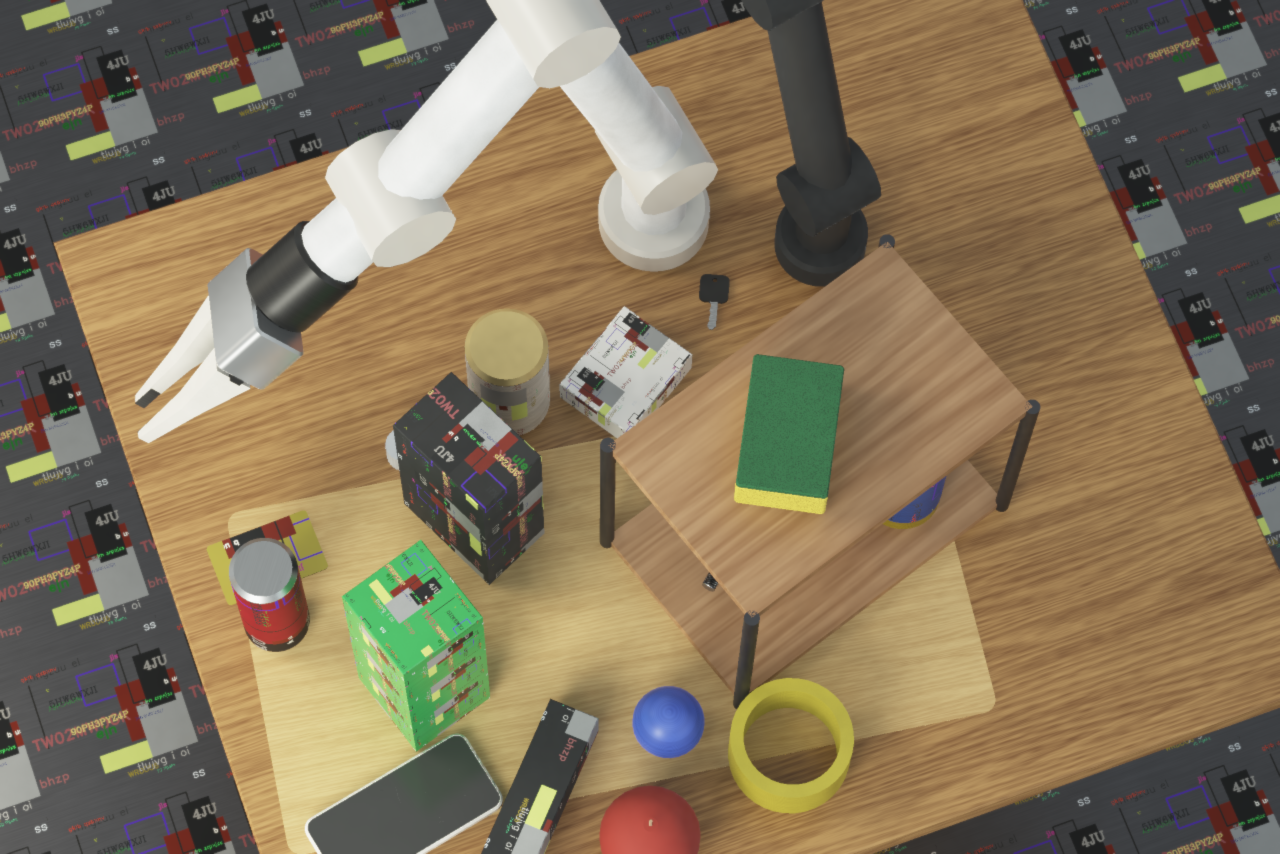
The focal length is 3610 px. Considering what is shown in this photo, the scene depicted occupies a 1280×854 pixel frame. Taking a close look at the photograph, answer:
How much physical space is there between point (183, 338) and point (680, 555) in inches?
17.09

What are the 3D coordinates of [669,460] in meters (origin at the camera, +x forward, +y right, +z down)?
(2.710, 0.022, 0.025)

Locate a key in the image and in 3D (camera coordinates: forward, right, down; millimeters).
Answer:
(714, 294), at (2996, 62, -110)

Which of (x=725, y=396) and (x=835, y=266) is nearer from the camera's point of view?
(x=725, y=396)

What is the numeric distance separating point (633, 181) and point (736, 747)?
0.454 metres

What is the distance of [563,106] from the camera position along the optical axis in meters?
3.059

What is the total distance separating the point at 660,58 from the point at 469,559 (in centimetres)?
48.3

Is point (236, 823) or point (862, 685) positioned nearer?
point (862, 685)

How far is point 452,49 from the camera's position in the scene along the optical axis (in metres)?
3.891

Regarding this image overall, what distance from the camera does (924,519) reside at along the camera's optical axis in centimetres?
290.9

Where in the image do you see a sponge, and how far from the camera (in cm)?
(789, 434), 267.5 cm

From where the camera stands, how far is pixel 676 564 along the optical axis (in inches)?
114.30

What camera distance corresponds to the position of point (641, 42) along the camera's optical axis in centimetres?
389.6

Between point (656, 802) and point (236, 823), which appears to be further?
point (236, 823)

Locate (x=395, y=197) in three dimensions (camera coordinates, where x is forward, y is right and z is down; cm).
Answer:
(266.4, -18.0, -16.9)

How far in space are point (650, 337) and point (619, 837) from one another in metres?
0.430

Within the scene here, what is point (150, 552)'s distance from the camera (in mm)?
3684

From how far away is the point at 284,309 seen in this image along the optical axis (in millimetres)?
2726

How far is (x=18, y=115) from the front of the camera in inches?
151.83
